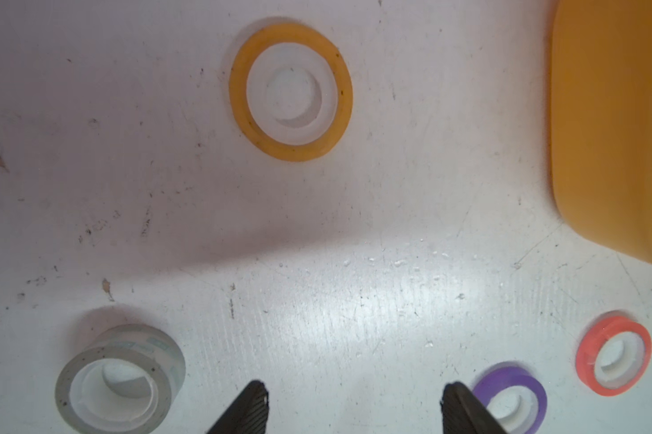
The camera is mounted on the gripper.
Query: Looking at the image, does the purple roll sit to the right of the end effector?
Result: yes
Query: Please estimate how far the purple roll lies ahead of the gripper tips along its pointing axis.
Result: Around 6.6 cm to go.
